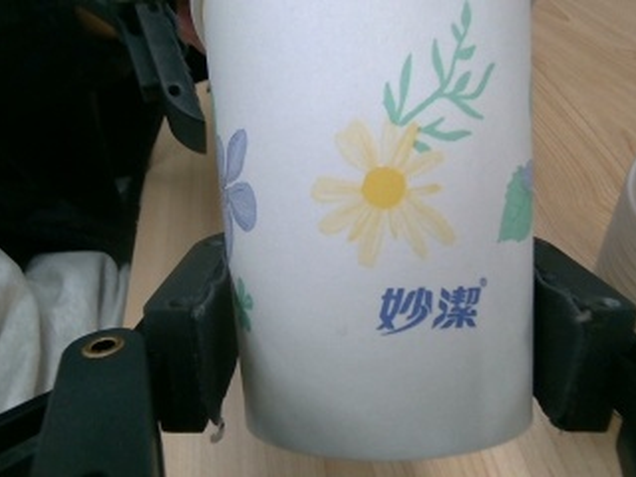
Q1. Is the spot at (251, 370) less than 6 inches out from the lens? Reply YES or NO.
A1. YES

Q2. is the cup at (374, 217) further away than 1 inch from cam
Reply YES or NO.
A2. YES

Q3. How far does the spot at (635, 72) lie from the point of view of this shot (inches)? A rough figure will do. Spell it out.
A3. twelve inches

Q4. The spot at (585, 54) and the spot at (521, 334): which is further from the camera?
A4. the spot at (585, 54)

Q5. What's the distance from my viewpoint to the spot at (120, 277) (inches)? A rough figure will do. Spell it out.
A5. fourteen inches

